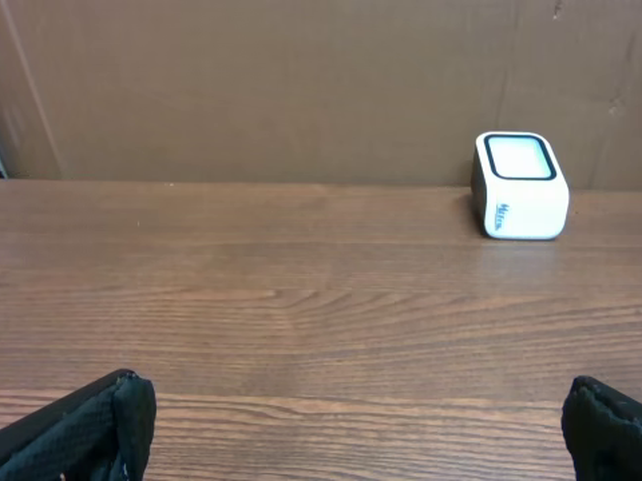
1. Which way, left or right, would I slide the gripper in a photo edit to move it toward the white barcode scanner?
right
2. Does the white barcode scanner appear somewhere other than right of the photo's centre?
no
